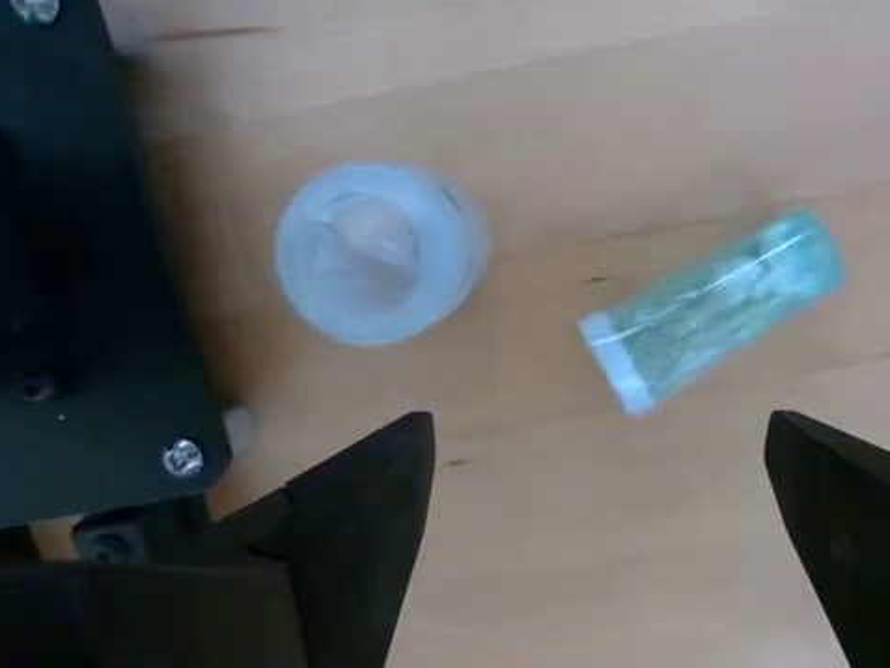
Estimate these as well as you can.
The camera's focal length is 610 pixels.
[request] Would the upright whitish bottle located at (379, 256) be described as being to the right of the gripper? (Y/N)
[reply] N
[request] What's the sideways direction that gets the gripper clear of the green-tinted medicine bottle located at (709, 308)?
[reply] Left
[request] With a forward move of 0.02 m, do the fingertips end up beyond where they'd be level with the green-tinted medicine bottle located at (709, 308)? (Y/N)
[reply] N
